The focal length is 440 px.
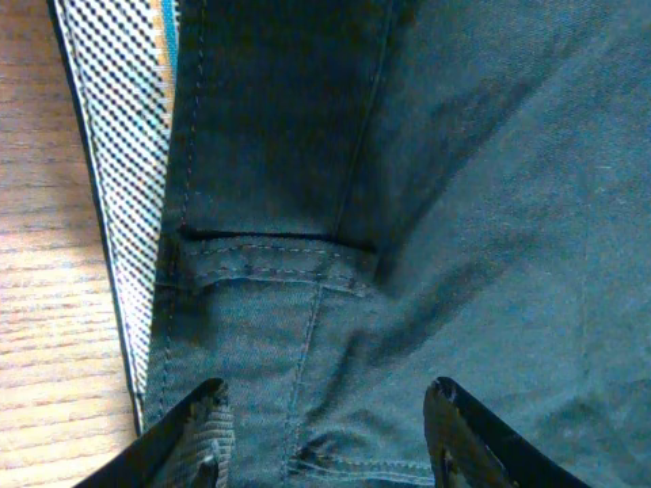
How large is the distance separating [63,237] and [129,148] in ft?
0.086

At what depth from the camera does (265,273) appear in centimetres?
11.5

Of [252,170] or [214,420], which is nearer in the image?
[214,420]

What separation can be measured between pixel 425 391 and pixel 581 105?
3.93 inches

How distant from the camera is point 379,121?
107 millimetres

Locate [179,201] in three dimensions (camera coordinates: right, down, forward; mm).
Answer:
(-34, -10, 103)

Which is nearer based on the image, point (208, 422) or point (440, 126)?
point (208, 422)

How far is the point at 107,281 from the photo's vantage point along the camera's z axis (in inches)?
4.22

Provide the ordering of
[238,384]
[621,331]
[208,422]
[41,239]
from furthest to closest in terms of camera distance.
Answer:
[621,331] > [238,384] > [41,239] > [208,422]

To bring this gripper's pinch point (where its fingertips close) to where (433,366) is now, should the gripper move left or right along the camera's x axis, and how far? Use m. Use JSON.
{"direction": "right", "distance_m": 0.035}

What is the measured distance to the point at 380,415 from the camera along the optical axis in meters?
0.148

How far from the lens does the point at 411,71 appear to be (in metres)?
0.104

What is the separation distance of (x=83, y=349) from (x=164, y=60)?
2.94 inches

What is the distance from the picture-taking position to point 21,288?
103 millimetres

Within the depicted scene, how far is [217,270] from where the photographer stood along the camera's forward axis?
11.2 cm

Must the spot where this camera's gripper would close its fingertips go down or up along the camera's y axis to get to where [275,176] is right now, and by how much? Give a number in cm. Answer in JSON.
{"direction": "up", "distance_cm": 5.0}

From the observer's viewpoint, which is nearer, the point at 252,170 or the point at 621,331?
the point at 252,170

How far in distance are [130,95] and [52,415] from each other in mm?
89

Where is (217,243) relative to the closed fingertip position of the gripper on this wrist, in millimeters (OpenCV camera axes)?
(-27, -34, 15)

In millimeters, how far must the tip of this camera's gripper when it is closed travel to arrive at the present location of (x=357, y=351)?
40

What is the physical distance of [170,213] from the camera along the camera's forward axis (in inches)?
4.09

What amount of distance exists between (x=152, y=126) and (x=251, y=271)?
4.2 cm

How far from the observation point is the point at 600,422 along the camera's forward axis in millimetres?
184

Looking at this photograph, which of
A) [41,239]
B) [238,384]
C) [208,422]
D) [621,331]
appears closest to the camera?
[208,422]

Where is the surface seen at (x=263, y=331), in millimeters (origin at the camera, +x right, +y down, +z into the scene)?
(-17, 24, 122)

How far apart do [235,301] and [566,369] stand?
126mm

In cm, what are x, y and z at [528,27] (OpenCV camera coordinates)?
(4.9, -5.3, 10.6)
